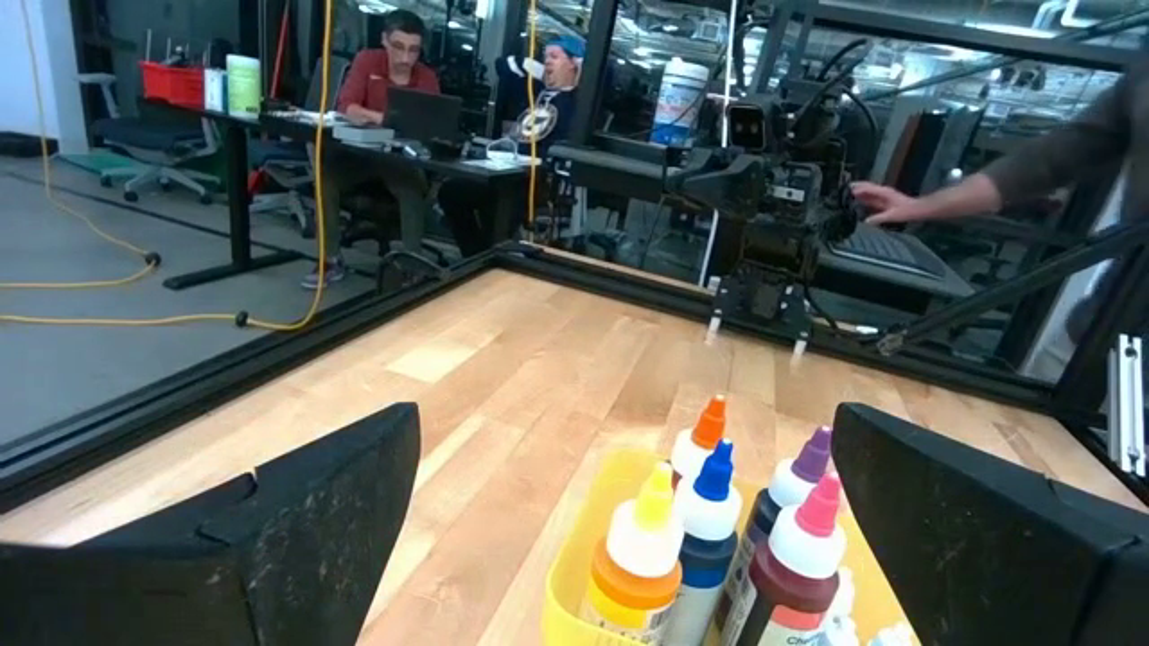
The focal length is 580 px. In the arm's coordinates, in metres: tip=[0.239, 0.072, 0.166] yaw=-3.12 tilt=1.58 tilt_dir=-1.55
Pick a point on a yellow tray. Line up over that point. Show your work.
Yellow tray: at (629, 465)
Where the gripper would land: below the picture
Error right in the picture ≈ 0.041 m
Error up in the picture ≈ 0.185 m
Picture right, in the arm's axes = (cos(yaw), sin(yaw)) = (cos(-3.12), sin(-3.12)) = (-1.000, -0.022)
Picture up, in the arm's axes = (-sin(yaw), cos(yaw)) = (0.022, -1.000)
Move = error right × picture right + error up × picture up = 0.041 × (-1.000, -0.022) + 0.185 × (0.022, -1.000) = (-0.037, -0.186) m
New position = tip + move = (0.239, 0.072) + (-0.037, -0.186) = (0.202, -0.114) m
Length of the move = √((-0.037)² + (-0.186)²) = 0.190 m
Lined up before the move (within 0.02 m)? 0.190 ≥ 0.02, so no
